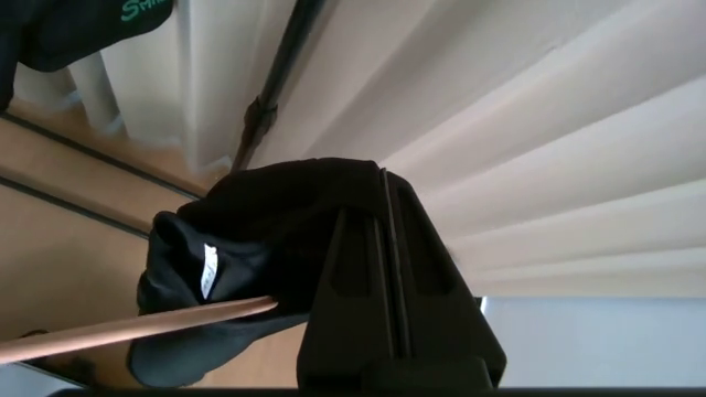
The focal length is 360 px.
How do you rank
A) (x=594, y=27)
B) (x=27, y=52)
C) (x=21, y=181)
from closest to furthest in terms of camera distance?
(x=594, y=27)
(x=27, y=52)
(x=21, y=181)

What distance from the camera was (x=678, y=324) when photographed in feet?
2.66

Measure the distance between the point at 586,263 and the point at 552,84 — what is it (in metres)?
0.54

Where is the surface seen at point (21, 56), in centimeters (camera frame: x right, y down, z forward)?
(-41.4, -18.0, 44.7)

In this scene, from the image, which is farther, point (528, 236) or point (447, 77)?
point (528, 236)

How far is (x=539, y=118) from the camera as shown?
0.55 m

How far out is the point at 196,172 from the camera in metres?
1.19

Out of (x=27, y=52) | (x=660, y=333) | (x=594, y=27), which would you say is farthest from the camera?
(x=660, y=333)

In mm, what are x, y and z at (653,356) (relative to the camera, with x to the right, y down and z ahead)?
(711, 369, 832)

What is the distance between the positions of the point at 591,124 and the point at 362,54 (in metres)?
0.36

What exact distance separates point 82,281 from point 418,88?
40.46 inches

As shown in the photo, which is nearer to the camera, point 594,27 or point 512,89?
point 594,27

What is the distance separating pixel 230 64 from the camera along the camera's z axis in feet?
2.29

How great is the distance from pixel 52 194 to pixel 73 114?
0.836 ft

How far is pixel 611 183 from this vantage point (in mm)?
601

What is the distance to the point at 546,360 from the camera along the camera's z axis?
42.01 inches

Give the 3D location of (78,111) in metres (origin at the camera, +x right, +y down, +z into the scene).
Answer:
(-0.825, -0.266, 1.079)

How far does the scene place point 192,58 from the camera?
0.63 m

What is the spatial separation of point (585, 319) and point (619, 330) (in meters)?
0.10

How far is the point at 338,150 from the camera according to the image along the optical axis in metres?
0.88

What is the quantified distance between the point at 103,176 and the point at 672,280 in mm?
1494

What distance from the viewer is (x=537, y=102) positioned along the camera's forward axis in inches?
21.05

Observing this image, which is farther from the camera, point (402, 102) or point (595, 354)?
point (595, 354)
